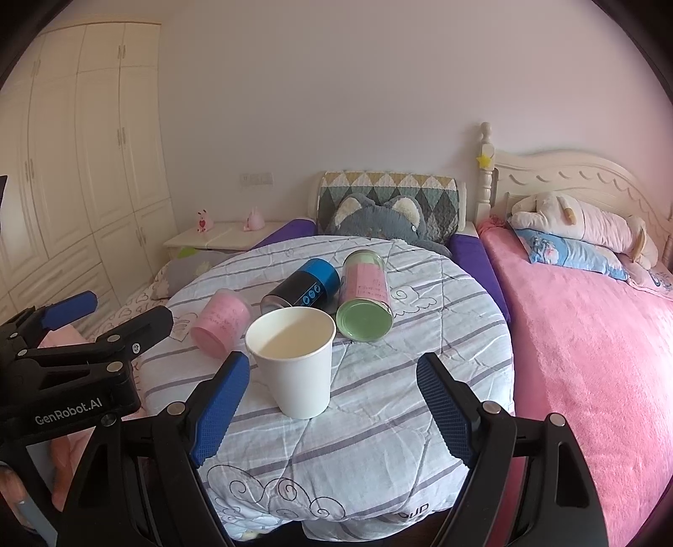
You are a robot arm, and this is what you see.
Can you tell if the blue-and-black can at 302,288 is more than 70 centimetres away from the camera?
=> nope
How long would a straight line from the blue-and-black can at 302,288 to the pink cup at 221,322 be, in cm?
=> As the crow flies, the blue-and-black can at 302,288 to the pink cup at 221,322 is 10.7 centimetres.
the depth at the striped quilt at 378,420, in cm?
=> From the lens, the striped quilt at 378,420 is about 20.9 centimetres away.
